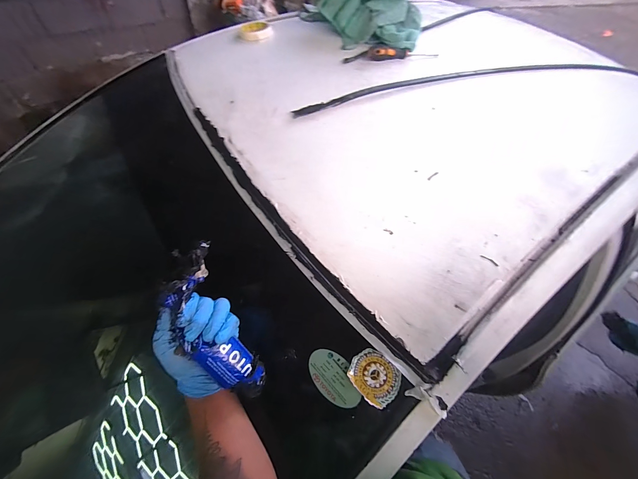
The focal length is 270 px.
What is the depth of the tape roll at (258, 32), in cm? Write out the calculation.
Opposite edges: (239, 33), (272, 29)
Physical span parallel to the image plane: about 9.9 cm
Span in pixels = sqrt((272 - 239)^2 + (33 - 29)^2) = 33 px
Depth = focal length * physical span / span in pixels = 270 * 9.9 / 33 = 81.0 cm
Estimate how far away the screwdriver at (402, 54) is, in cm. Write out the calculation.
Opposite edges: (367, 58), (437, 54)
Physical span parallel to the image plane: about 18.0 cm
Span in pixels = sqrt((437 - 367)^2 + (58 - 54)^2) = 70 px
Depth = focal length * physical span / span in pixels = 270 * 18.0 / 70 = 69.4 cm
